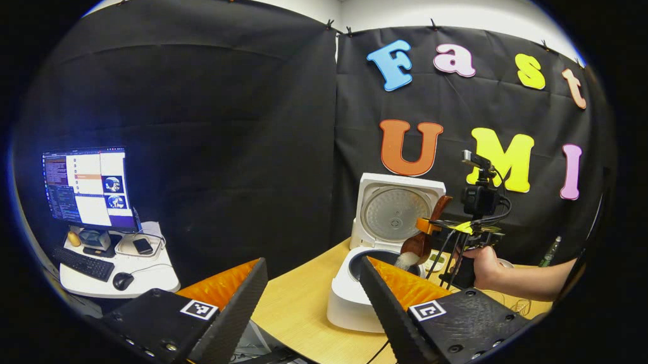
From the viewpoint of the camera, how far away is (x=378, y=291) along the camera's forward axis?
4.04 inches

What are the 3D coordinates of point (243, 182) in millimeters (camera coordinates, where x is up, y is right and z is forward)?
(-3, -320, 764)

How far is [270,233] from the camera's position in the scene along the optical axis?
87.6 cm

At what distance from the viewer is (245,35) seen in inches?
23.59

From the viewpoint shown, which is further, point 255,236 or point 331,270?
point 255,236

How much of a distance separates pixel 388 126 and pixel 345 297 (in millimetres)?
835

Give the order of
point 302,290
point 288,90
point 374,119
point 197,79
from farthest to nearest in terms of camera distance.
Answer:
1. point 374,119
2. point 288,90
3. point 197,79
4. point 302,290

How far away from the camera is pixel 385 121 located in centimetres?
89.1

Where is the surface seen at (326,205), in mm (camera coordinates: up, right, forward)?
(-137, 12, 1042)

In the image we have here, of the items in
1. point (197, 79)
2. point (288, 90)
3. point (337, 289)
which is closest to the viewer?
point (337, 289)

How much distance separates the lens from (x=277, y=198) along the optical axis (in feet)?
2.848

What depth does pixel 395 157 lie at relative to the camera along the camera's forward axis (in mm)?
887

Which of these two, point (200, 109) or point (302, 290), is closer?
point (302, 290)

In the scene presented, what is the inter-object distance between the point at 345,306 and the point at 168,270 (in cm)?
47.7

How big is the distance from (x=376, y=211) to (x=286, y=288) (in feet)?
1.119

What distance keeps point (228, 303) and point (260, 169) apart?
0.764 metres

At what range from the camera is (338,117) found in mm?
1003

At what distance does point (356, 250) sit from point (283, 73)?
839mm

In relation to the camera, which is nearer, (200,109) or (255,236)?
(200,109)

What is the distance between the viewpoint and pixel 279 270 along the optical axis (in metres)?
0.934

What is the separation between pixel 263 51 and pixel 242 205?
76.7 cm

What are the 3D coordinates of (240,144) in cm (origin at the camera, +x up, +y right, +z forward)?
(16.5, -32.7, 72.6)

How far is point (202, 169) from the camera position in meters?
0.652
